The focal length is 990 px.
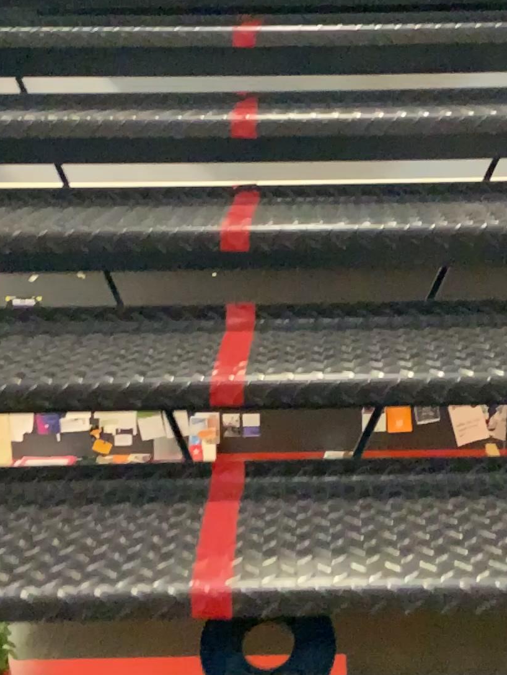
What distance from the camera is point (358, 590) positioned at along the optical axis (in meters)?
1.20

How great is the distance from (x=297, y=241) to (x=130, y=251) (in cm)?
29

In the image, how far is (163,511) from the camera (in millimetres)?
1413

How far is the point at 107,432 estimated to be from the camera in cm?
145

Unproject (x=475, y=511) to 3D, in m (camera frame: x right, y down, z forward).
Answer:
(0.31, 0.24, 1.36)

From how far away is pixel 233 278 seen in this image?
5.78 feet

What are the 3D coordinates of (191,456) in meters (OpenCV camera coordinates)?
(-0.09, 0.17, 1.43)

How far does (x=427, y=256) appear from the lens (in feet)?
5.69

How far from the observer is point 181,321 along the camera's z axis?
171cm

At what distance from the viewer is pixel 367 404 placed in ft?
4.75

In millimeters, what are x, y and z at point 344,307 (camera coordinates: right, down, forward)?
(159, -53, 1717)

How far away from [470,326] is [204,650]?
2.28 feet

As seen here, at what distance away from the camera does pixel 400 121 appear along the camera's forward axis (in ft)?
6.89

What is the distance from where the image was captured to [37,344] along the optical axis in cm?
163
